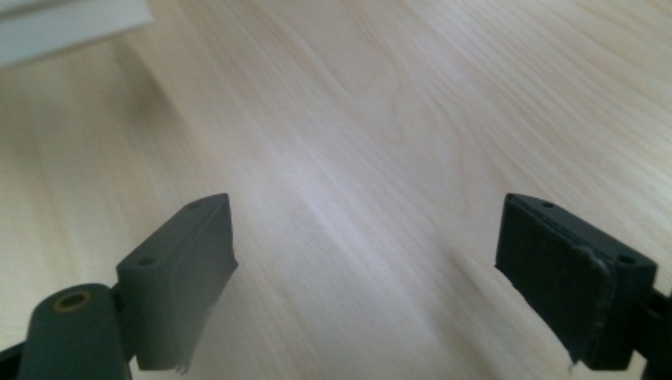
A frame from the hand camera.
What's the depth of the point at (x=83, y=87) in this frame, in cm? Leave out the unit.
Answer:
15.6
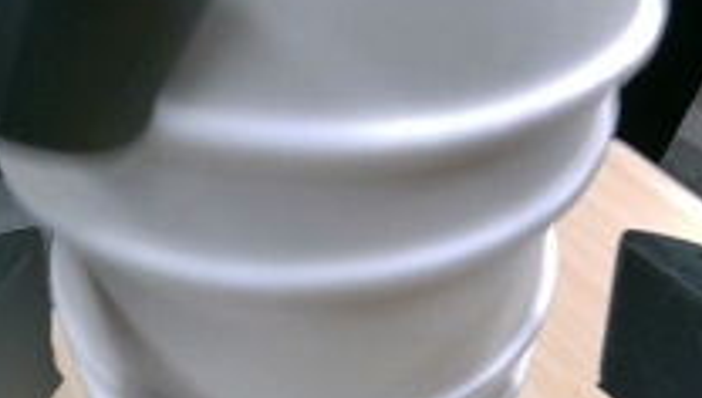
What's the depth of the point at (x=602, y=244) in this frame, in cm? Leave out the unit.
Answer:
49.2
